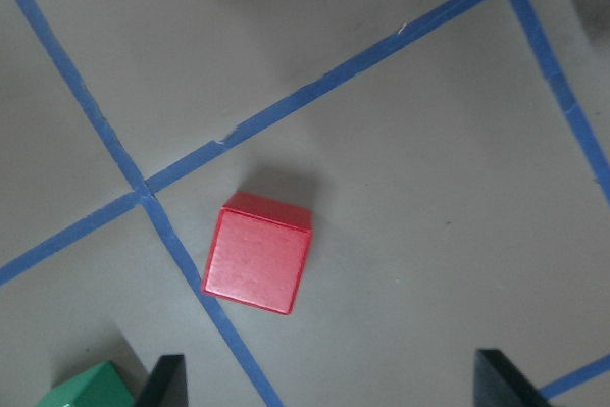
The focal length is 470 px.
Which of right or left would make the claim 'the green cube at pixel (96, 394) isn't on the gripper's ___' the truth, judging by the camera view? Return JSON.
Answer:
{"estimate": "right"}
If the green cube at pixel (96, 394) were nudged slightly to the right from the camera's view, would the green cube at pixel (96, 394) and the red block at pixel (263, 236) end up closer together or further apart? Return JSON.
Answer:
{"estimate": "closer together"}
